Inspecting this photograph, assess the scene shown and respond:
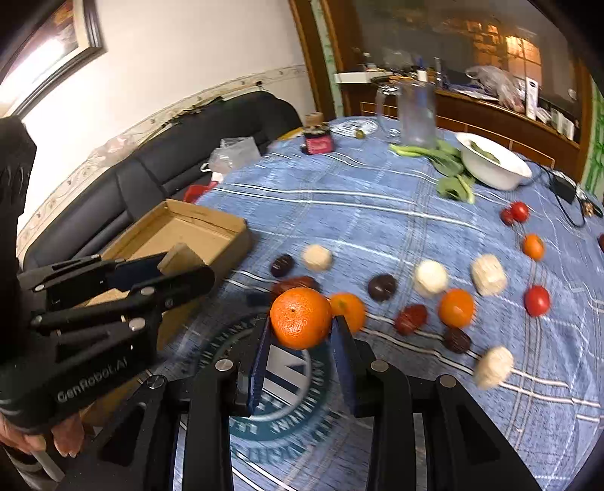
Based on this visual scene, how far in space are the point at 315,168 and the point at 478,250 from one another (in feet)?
0.96

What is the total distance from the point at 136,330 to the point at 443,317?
20.3 centimetres

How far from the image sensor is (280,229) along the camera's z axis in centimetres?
29.8

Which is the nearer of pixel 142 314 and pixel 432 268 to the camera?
pixel 142 314

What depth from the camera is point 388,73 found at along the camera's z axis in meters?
0.81

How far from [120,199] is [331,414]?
1160 mm

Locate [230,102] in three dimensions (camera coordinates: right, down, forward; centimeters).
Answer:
(-37.2, -87.0, 102.5)

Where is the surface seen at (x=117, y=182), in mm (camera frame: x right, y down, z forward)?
(-847, -368, 798)

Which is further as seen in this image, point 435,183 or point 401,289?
point 435,183

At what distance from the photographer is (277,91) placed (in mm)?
1256

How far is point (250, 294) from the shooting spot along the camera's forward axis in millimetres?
233

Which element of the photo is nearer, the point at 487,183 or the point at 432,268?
the point at 432,268

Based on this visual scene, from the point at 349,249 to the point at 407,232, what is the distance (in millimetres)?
74

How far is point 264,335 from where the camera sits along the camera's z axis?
0.326 ft

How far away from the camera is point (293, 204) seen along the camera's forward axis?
13.10 inches

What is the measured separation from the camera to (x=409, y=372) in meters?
0.15

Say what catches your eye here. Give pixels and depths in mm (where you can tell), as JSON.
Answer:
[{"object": "white bowl", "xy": [495, 166]}, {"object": "orange", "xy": [301, 318], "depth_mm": 107}, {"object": "clear pitcher", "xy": [415, 113]}, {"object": "dark jar", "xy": [318, 142], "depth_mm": 416}, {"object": "box", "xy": [181, 234], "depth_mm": 327}]

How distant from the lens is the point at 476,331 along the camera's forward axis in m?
0.15
